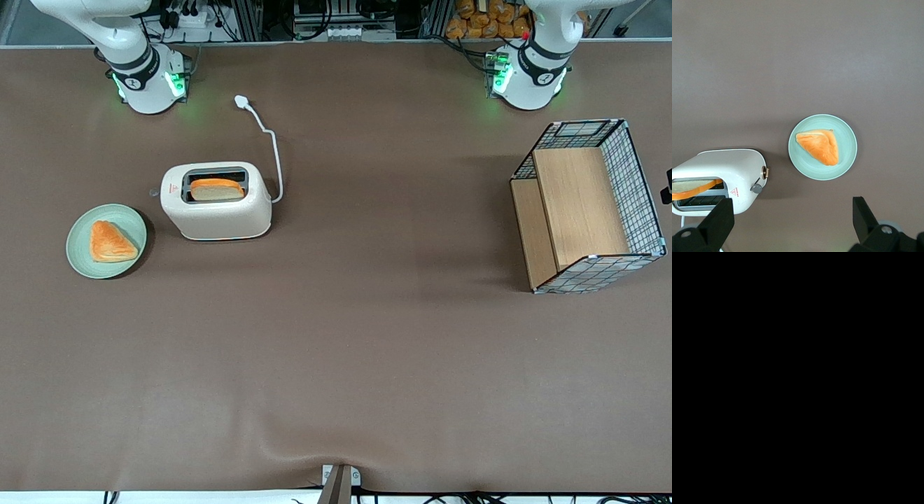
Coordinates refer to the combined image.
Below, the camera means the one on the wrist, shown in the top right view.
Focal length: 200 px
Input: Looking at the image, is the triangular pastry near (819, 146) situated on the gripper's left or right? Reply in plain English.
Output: Right, judging by the image.
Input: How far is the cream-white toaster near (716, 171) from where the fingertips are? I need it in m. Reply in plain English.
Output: Around 0.389 meters to the cream-white toaster near (716, 171).
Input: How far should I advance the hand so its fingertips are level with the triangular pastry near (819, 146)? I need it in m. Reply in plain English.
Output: Something like 0.409 meters.
